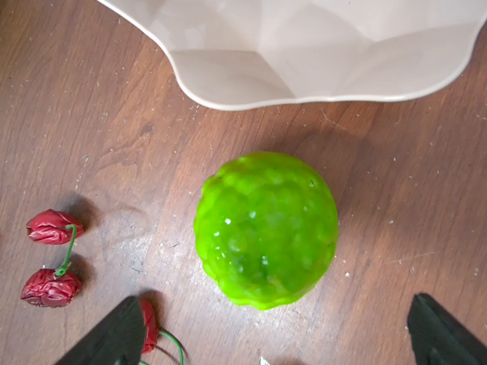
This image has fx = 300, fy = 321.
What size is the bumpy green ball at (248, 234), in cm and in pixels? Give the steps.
Real size ≈ 7.0 cm
Opposite edges: (195, 248), (337, 211)
Size in pixels = √((337 − 195)² + (248 − 211)²) = 147 px
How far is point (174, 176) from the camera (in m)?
0.209
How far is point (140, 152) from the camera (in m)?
0.214
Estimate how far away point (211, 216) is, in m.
0.134
